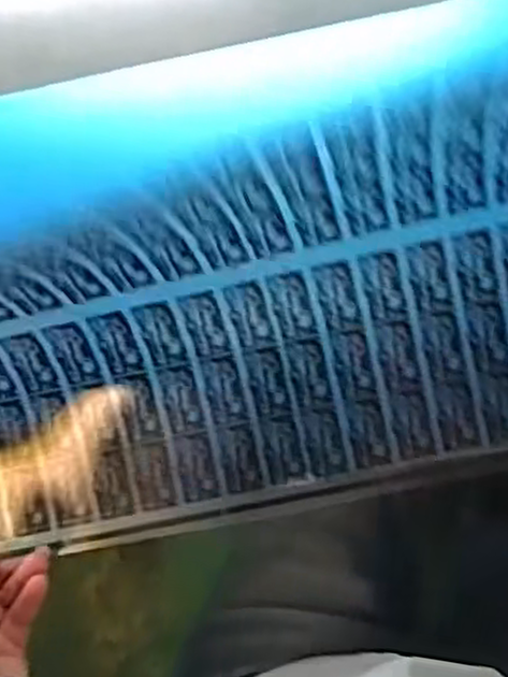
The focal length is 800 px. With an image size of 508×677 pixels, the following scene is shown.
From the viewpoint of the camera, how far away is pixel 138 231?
0.438 m

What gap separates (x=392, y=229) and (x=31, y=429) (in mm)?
254

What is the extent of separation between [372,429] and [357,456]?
1.9 centimetres

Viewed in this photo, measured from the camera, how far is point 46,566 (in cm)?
49.7

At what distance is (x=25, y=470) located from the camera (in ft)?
1.690

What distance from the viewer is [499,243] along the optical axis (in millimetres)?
444

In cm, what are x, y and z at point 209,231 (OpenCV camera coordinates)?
(-2.1, -5.5, 44.0)

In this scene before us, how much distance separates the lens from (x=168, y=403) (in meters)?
0.496

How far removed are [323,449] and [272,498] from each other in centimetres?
4.4

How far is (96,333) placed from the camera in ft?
1.598

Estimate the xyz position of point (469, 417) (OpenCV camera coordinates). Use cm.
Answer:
(13.0, 4.8, 46.4)

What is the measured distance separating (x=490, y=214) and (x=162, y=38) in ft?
0.898

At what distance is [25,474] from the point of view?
0.516 meters

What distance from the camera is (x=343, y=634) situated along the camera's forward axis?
0.554m

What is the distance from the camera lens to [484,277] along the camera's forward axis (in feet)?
1.478

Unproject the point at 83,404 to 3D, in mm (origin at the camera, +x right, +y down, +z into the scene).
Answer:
(-102, 42, 505)
